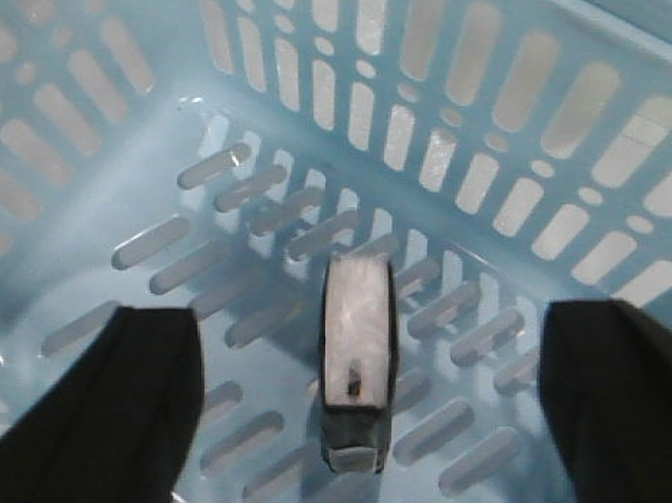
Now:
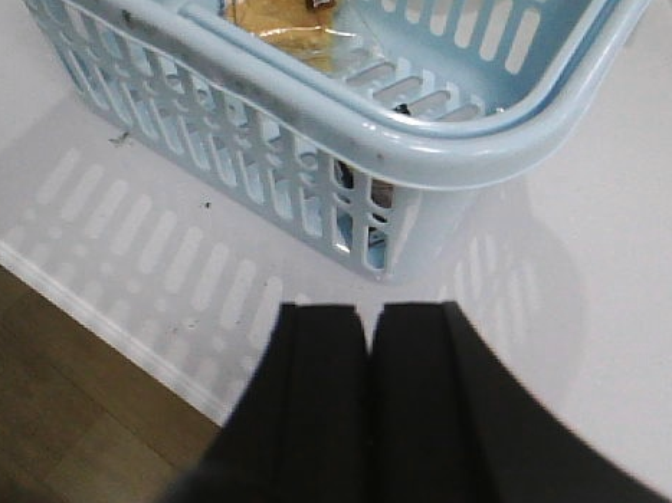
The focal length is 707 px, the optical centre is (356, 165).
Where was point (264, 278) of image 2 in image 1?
out of view
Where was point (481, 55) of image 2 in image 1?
[573, 272]
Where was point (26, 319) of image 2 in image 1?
hidden
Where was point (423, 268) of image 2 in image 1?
out of view
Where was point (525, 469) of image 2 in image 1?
on the gripper
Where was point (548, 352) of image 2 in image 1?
out of view
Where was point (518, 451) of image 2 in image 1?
on the gripper
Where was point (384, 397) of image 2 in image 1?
on the gripper
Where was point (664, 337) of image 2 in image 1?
out of view
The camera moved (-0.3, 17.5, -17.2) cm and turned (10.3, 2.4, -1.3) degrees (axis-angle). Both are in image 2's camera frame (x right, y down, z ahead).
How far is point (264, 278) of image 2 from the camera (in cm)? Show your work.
Match in image 1: out of view, so can't triangulate
Estimated depth ≈ 40.3 cm
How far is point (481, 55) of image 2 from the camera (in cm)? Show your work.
Match in image 1: (573, 272)
Lens distortion: small
With the camera's turn undone = (573, 272) rotated by (-10.3, -2.4, 1.3) degrees = (546, 410)
Disparity in y = 410 - 55 = 355 px
Pixels from centre = 410 - 165 = 245 px
Depth = (focal length * move down - pixels from centre * move ahead) / disparity = (707 * 17.5 - 245 * (-17.2)) / 355 = (12372.5 - (-4214)) / 355 = 16586.5 / 355 = 46.7 cm
